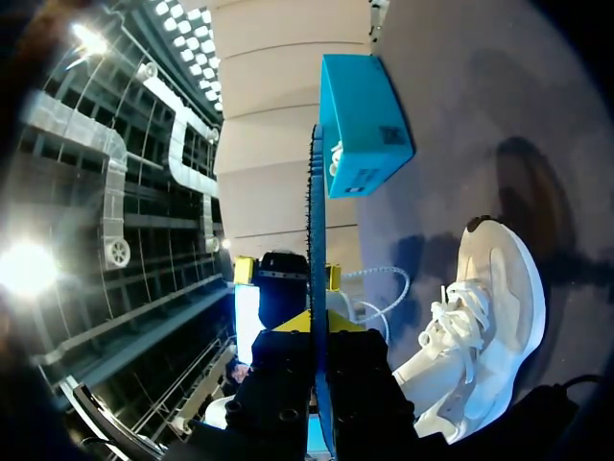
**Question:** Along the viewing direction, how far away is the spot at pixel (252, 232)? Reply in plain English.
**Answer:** The depth is 6.4 feet.

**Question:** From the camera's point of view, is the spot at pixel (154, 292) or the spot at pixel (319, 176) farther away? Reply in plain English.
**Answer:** It's the spot at pixel (154, 292).

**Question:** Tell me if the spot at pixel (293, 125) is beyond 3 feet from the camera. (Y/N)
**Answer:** Y

